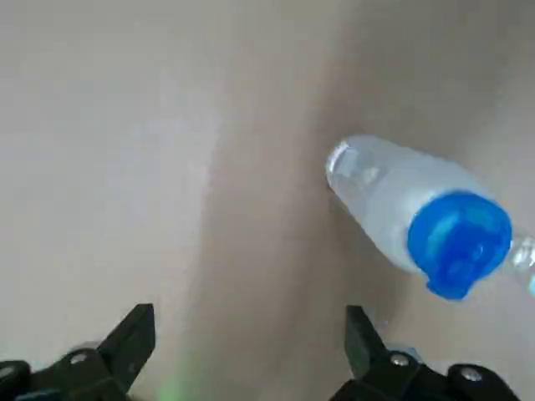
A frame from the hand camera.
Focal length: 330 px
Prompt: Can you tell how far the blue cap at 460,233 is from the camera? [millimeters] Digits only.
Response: 193

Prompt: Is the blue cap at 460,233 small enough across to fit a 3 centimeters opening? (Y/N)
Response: N

